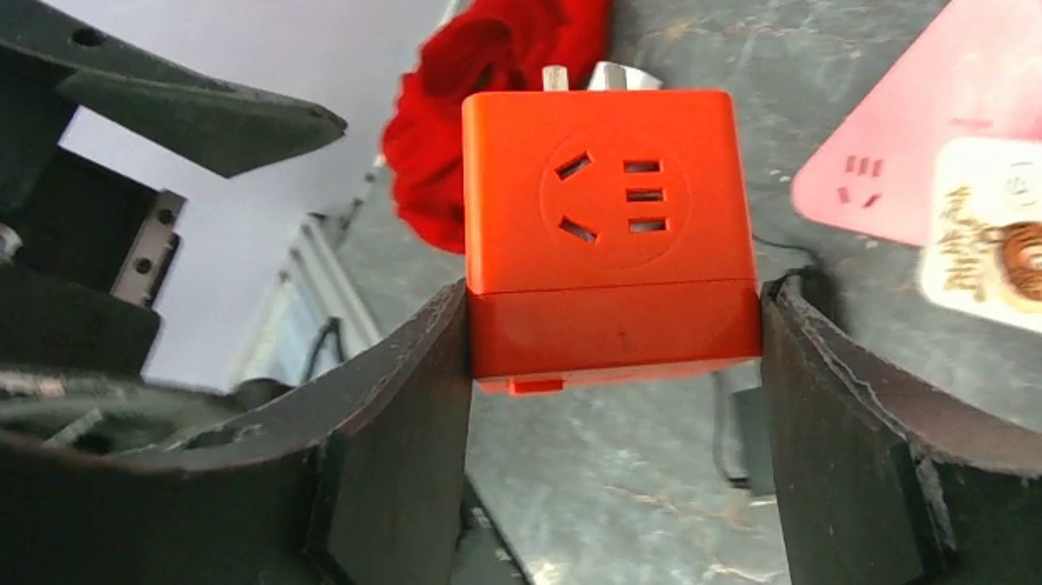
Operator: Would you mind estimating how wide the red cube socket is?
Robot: I'd estimate 5.6 centimeters.
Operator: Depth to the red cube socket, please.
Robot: About 14.1 centimeters from the camera.
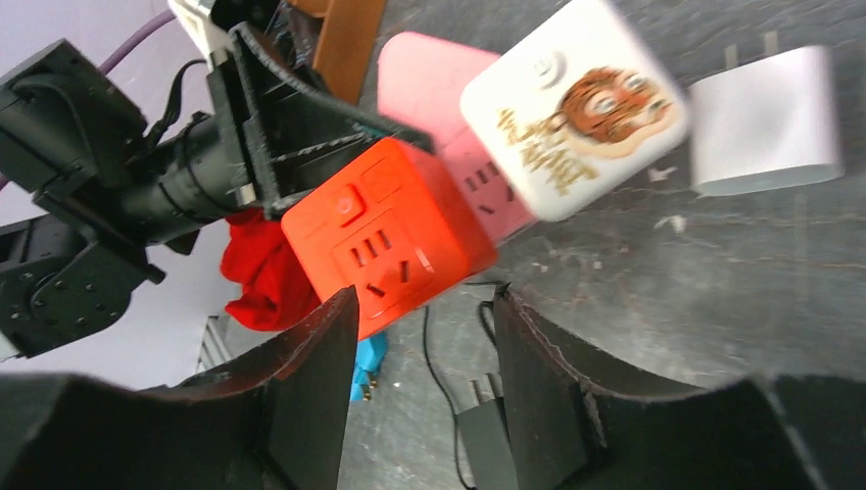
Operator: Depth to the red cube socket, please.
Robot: About 16.1 centimeters from the camera.
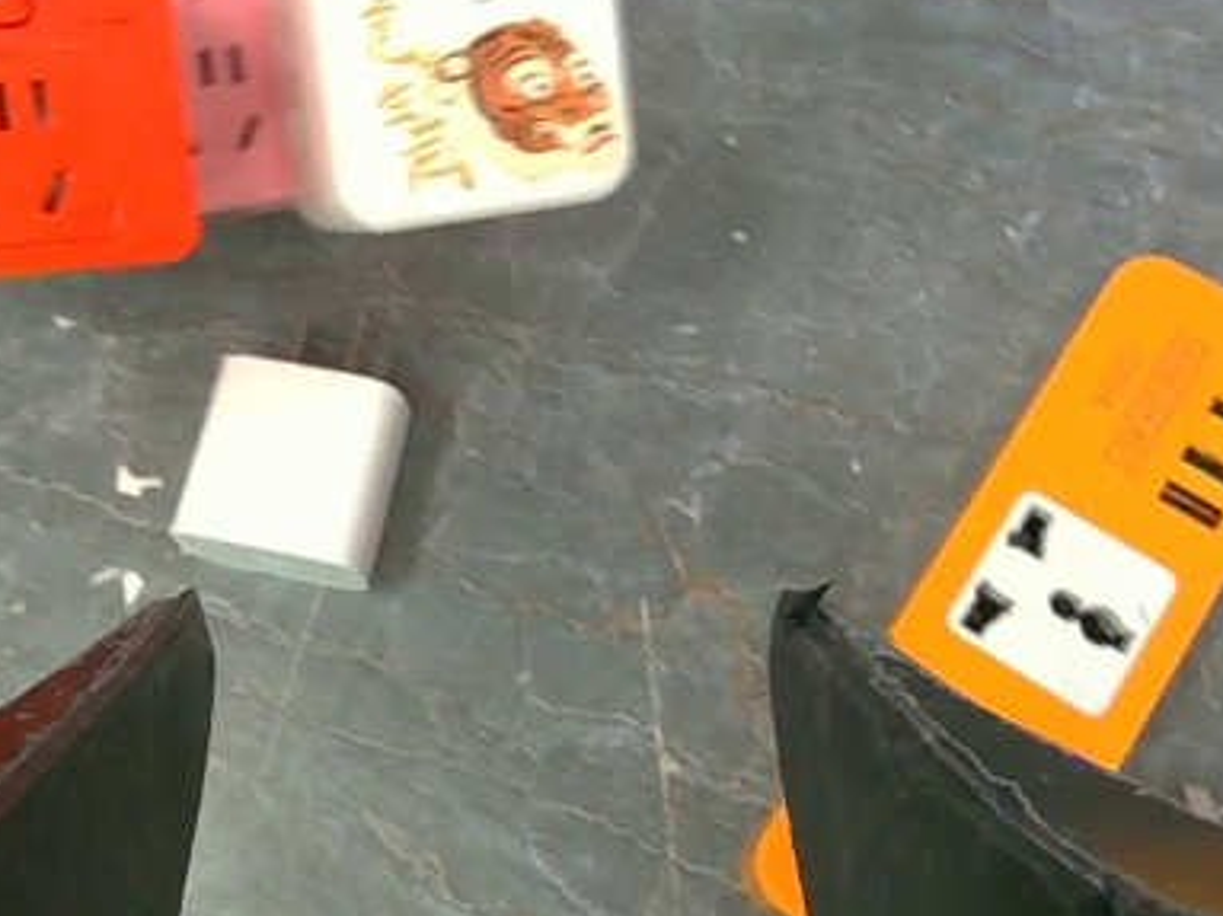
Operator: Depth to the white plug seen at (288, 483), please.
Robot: About 29.3 centimeters from the camera.
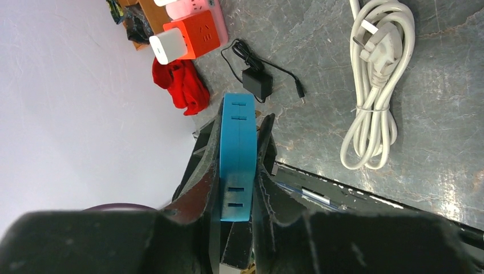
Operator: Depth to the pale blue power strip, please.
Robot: About 11.6 centimeters from the camera.
